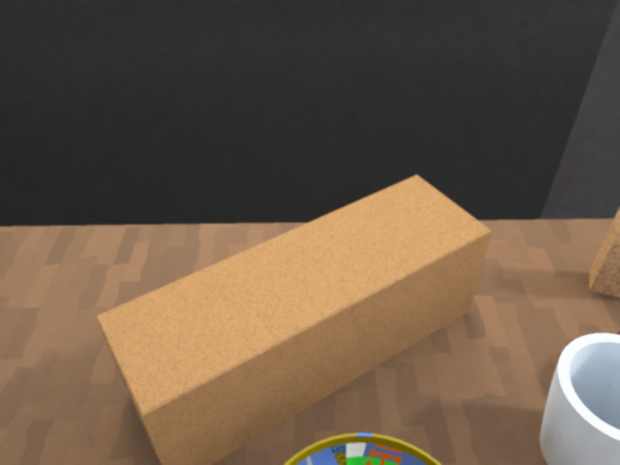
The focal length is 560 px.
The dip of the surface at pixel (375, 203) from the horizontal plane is 0 deg.
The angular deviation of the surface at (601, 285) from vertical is 0 deg.
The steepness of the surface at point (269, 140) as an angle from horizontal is 90 deg.
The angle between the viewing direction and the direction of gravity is 47 deg.
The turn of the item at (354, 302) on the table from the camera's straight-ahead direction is 58 deg.
